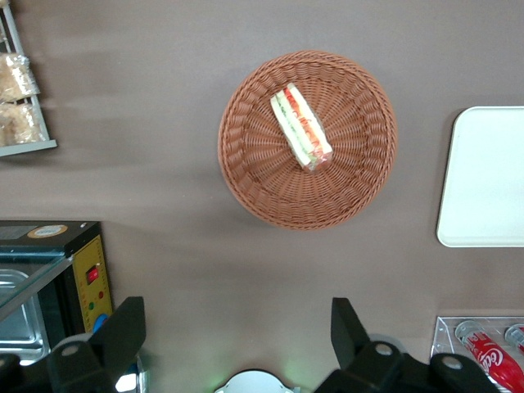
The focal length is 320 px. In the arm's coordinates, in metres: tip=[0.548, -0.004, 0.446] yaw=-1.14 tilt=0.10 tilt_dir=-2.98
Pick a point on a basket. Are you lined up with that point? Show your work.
Basket: pixel (246, 164)
Going straight down, the gripper lands at: (262, 169)
Offset right in the image: about -0.028 m
Offset up in the image: about 0.009 m
Image right, in the arm's axes = (cos(yaw), sin(yaw)) = (cos(-1.14), sin(-1.14)) = (0.418, -0.909)
Image up, in the arm's axes = (-sin(yaw), cos(yaw)) = (0.909, 0.418)
Move = offset right * image right + offset up * image up = -0.028 * (0.418, -0.909) + 0.009 * (0.909, 0.418) = (-0.004, 0.029) m
Target = tip + move = (0.548, -0.004) + (-0.004, 0.029) = (0.544, 0.025) m
Length of the move = sqrt((-0.004)^2 + 0.029^2) = 0.029 m
Lined up (within 0.02 m)? 0.029 >= 0.02, so no
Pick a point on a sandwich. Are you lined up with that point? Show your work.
Sandwich: pixel (300, 126)
Going straight down, the gripper lands at: (262, 169)
Offset right in the image: about 0.061 m
Offset up in the image: about 0.078 m
Image right, in the arm's axes = (cos(yaw), sin(yaw)) = (cos(-1.14), sin(-1.14)) = (0.418, -0.909)
Image up, in the arm's axes = (-sin(yaw), cos(yaw)) = (0.909, 0.418)
Move = offset right * image right + offset up * image up = 0.061 * (0.418, -0.909) + 0.078 * (0.909, 0.418) = (0.096, -0.023) m
Target = tip + move = (0.548, -0.004) + (0.096, -0.023) = (0.644, -0.027) m
Length of the move = sqrt(0.096^2 + (-0.023)^2) = 0.099 m
Lined up (within 0.02 m)? 0.099 >= 0.02, so no
